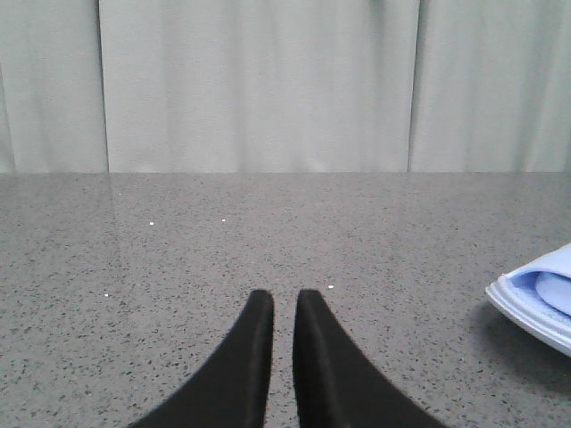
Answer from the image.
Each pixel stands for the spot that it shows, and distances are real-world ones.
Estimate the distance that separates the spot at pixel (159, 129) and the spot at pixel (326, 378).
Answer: 555 millimetres.
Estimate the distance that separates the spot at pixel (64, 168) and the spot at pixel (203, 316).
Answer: 392 millimetres.
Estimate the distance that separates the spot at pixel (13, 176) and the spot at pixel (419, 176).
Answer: 558 millimetres.
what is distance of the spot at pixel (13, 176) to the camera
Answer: 584 millimetres.
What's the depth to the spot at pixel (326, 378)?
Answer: 75 millimetres.
